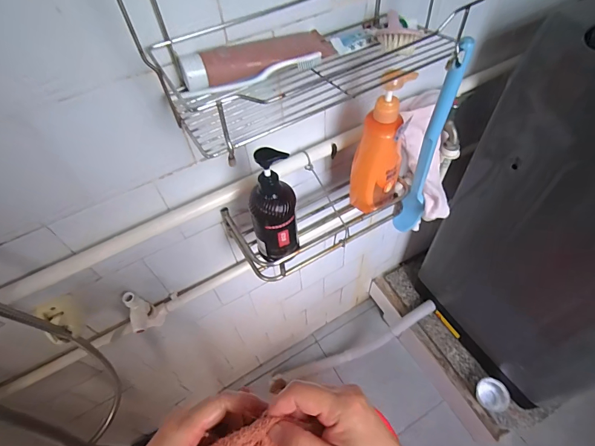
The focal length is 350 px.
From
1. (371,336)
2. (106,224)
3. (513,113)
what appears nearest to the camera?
(106,224)

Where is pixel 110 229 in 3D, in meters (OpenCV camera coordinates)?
(-0.284, 0.011, 0.527)

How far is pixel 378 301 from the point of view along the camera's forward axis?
4.470ft

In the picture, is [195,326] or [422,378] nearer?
[195,326]

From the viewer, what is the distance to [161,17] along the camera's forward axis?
365mm

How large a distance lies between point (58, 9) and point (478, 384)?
1.26 meters

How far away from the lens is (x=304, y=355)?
52.77 inches

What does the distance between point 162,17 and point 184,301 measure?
52.8 cm

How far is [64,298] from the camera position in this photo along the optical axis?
1.842 feet

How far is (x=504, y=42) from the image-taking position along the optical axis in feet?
2.31

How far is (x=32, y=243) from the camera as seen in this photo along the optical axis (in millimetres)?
473

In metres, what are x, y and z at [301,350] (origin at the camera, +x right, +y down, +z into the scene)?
(0.015, 0.491, 1.337)

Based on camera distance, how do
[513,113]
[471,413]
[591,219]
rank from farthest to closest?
[471,413], [513,113], [591,219]

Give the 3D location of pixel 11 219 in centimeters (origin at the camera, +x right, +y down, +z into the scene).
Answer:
(-36.5, -0.4, 44.4)

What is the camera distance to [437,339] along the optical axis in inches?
46.06

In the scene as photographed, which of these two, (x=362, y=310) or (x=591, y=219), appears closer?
(x=591, y=219)

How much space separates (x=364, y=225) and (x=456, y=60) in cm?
28.8

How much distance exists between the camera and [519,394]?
1.02 metres

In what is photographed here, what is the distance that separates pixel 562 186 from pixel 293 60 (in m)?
0.58

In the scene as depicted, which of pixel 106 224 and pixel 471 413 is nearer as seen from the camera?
pixel 106 224

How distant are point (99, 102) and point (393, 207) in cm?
48.4

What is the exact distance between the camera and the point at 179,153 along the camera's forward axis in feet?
1.65

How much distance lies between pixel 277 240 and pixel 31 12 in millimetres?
384
